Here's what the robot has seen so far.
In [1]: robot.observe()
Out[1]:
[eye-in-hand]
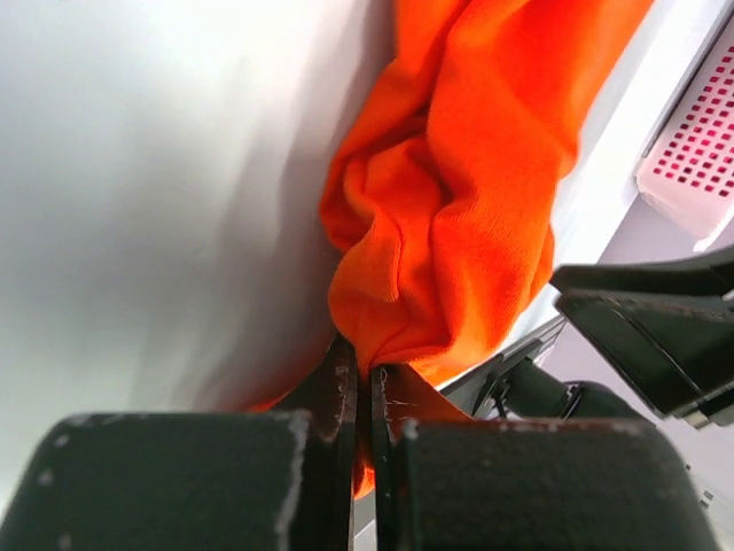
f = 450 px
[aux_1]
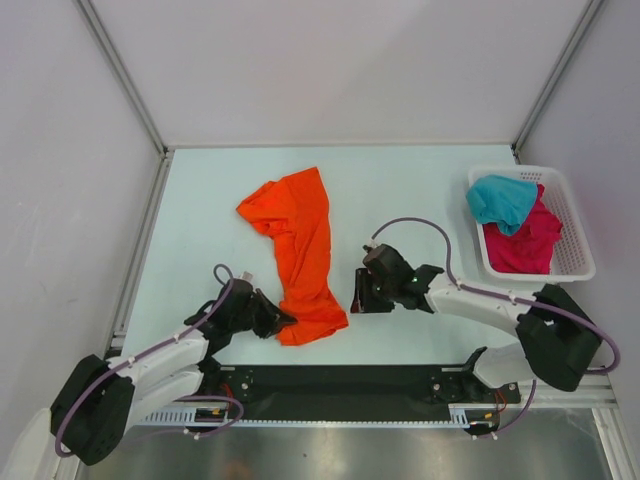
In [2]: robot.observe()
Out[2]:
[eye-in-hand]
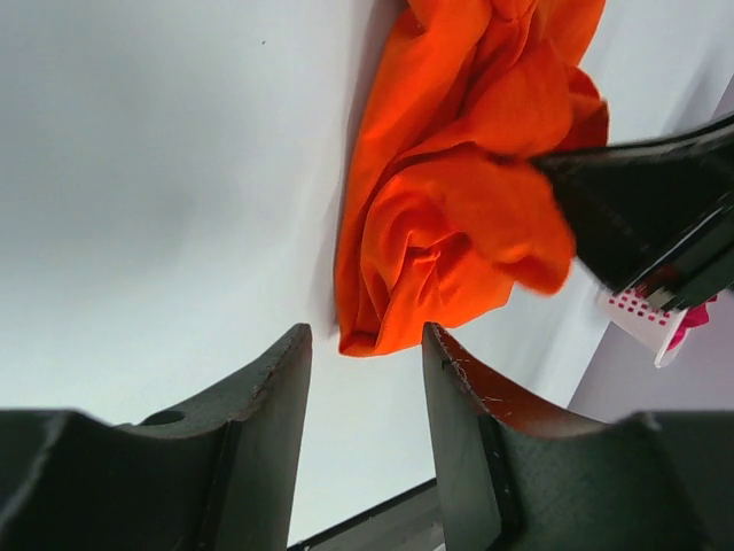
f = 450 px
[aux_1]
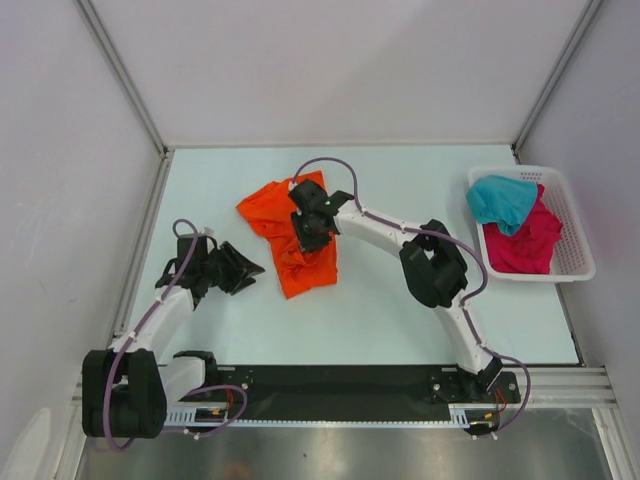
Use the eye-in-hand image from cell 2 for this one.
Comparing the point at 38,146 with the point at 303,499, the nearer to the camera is the point at 38,146.
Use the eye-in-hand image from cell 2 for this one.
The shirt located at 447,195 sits 21.2 centimetres from the camera.
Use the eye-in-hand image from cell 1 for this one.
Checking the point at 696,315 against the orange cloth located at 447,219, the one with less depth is the orange cloth located at 447,219.
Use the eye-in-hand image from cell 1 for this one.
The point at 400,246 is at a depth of 11.2 centimetres.
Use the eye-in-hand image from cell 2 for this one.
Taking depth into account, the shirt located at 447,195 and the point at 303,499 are 21.9 centimetres apart.
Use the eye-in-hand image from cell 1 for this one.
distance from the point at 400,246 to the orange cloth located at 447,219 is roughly 1.4 centimetres
